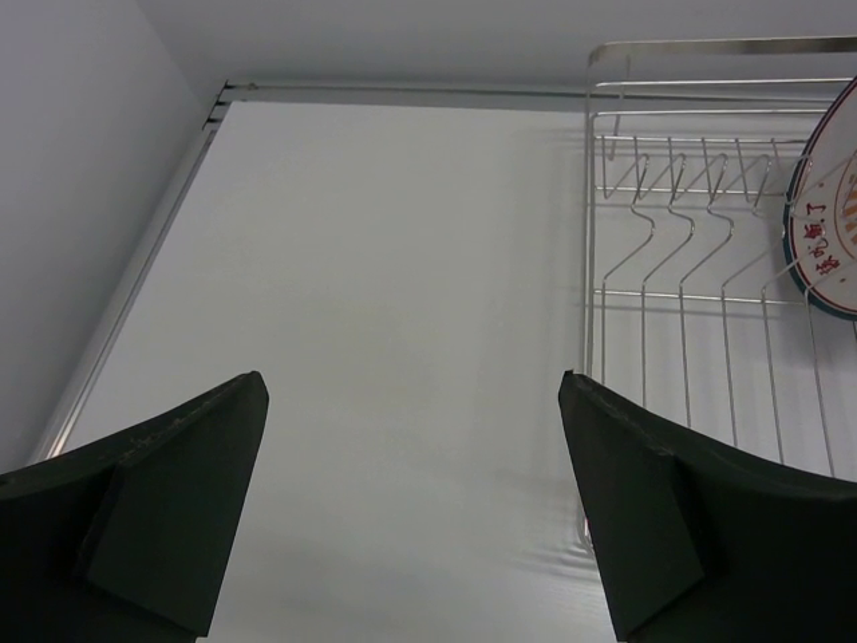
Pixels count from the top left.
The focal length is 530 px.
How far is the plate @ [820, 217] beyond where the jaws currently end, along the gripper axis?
24.2 cm.
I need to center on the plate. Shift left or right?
Right.
